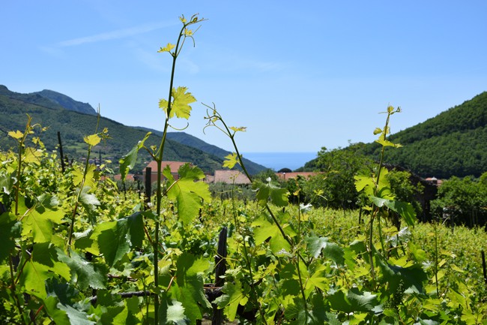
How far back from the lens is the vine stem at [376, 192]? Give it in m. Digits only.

3.02

